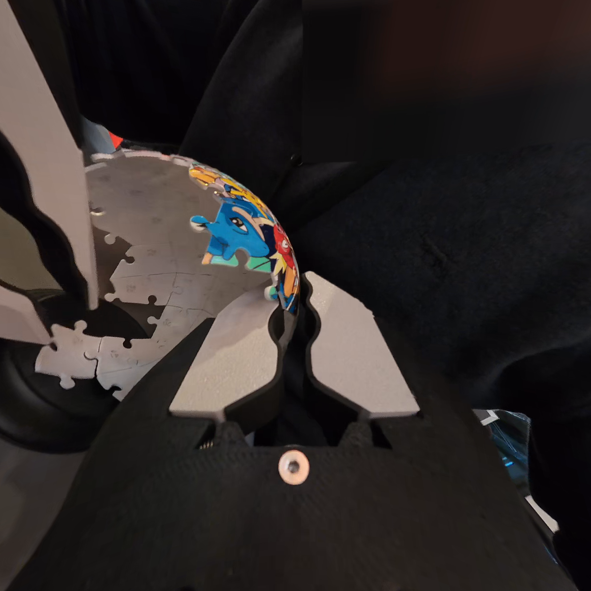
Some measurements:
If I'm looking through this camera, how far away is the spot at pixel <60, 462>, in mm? 105 mm.
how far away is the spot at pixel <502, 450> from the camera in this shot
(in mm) 2192 mm.
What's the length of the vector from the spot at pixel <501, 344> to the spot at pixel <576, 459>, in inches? 3.1 in.
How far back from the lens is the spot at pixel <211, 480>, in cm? 4.7 cm.
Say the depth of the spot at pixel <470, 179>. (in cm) 15.3 cm.
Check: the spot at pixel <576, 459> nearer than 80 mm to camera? Nope.
